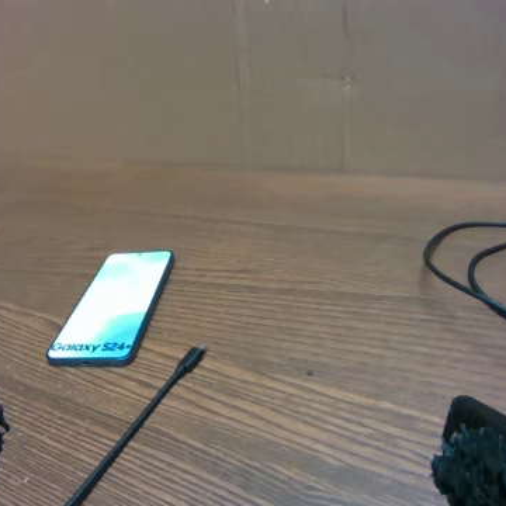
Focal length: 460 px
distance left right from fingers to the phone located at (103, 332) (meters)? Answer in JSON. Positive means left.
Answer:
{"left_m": 0.105}
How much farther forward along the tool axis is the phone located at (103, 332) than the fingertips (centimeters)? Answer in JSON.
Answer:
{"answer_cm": 25.1}
